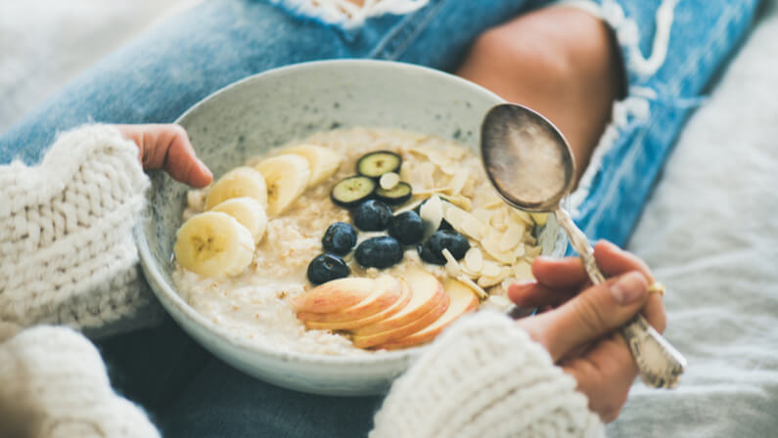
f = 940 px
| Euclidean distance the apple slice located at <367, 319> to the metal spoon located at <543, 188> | 9.1 centimetres |
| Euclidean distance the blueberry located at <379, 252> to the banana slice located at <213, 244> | 6.7 centimetres |
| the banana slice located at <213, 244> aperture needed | 3.1 centimetres |
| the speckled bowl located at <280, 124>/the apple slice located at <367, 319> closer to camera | the apple slice |
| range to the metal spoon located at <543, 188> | 38.3 centimetres |
